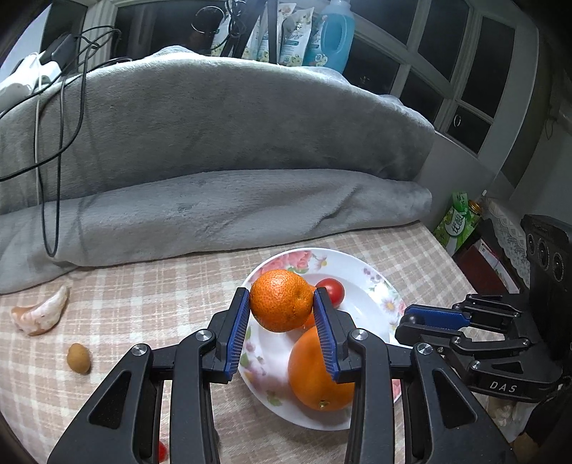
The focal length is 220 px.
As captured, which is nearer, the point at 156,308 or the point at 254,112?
the point at 156,308

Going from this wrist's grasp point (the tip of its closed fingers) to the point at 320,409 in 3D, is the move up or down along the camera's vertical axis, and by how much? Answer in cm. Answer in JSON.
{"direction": "down", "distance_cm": 7.8}

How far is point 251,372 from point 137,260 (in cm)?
16.8

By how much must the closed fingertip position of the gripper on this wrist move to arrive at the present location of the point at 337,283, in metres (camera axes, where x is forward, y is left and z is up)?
(0.078, -0.055, -0.011)

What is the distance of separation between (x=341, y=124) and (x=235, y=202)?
16.7 cm

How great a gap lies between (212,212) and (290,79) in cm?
16.4

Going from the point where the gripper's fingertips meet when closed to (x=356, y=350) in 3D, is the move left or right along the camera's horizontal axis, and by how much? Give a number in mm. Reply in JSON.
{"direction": "right", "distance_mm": 29}

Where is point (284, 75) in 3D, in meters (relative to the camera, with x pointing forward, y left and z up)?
(0.182, -0.002, 0.167)

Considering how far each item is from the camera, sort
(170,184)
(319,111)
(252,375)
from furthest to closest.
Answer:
1. (319,111)
2. (170,184)
3. (252,375)

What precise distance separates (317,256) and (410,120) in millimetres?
275

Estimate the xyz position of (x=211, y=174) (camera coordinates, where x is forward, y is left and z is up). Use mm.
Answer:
(221, 76, 67)

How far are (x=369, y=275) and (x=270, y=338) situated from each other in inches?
5.03

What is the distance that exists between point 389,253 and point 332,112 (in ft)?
0.724

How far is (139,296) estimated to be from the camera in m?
0.181

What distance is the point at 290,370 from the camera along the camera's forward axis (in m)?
0.133

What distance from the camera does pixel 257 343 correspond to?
0.533 feet

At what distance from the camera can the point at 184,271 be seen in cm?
21.6

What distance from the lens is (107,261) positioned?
18.3cm

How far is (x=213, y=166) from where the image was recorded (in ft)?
0.752

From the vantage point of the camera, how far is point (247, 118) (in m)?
0.204

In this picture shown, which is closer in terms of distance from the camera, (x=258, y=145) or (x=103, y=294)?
(x=103, y=294)

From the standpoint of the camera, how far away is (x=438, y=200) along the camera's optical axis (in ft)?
1.723

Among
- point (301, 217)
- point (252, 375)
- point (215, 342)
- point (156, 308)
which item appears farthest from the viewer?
point (301, 217)

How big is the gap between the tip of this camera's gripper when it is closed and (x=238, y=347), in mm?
52

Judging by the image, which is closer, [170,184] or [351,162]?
[170,184]

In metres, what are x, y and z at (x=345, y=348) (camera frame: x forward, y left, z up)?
(0.073, -0.024, -0.042)

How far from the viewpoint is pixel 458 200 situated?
1.771 ft
